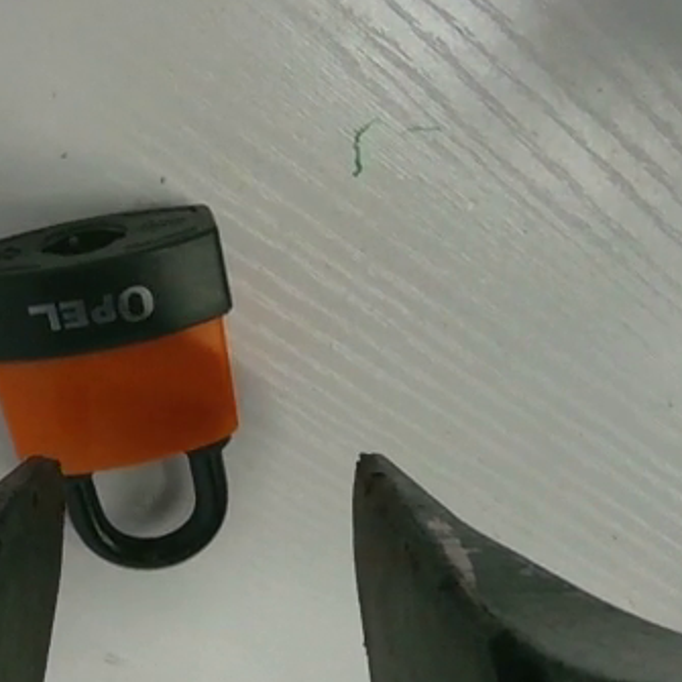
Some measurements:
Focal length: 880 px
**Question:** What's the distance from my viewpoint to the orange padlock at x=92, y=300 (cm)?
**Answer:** 14.3 cm

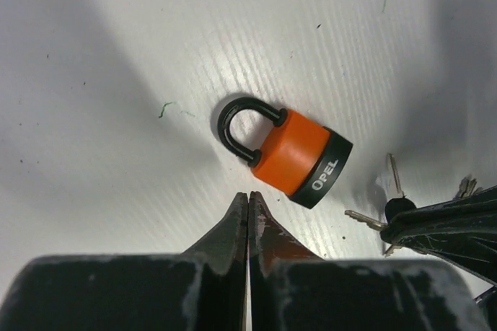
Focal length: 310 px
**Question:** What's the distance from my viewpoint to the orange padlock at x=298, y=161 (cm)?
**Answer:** 16.5 cm

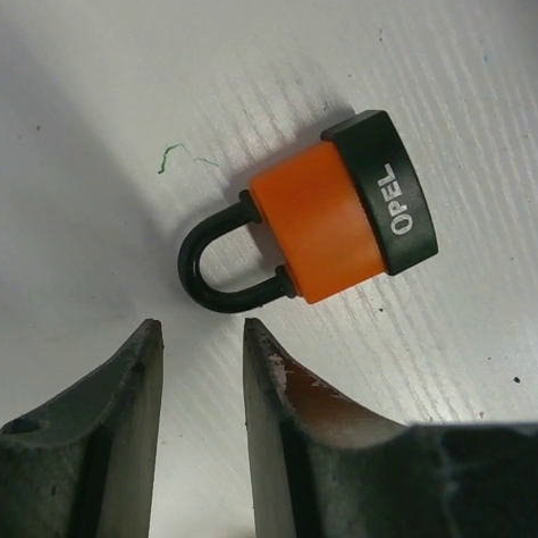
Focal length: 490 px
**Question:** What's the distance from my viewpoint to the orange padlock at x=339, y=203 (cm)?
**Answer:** 13.3 cm

